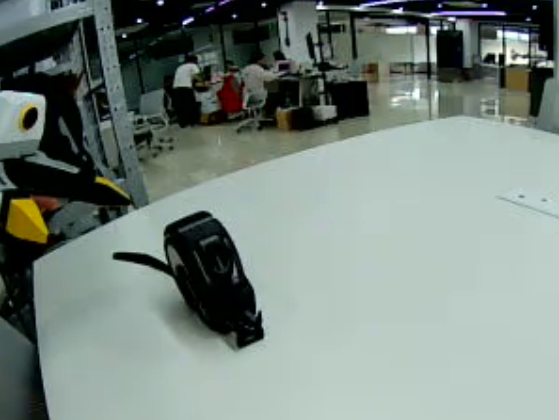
As seen in the photo, which lies farther from the camera: the point at (431,132) or the tape measure @ (211,272)? Answer in a sentence.
Answer:
The point at (431,132) is farther.
Distance from camera: which is greater, the point at (213,119) or the point at (25,144)? Answer in a sentence.
Answer:
The more distant is the point at (213,119).
Does the camera see the point at (520,74) at a greater distance than the point at (170,381)?
Answer:
yes
How far is the point at (296,125) from me, looking through this camera? I need it in cm. Tell me briefly.
Answer:
Roughly 437.9 cm from the viewpoint.
